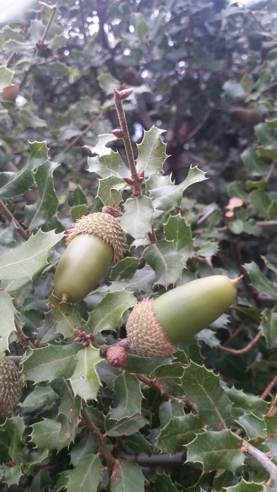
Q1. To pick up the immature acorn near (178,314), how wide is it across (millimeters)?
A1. Around 15 millimeters.

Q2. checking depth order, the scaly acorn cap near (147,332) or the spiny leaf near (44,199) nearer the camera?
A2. The scaly acorn cap.

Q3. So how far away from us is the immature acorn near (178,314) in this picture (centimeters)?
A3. Around 14.6 centimeters.

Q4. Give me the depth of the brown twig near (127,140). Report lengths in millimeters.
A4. Around 156 millimeters.

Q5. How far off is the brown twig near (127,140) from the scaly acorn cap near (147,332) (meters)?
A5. Around 0.061 meters.

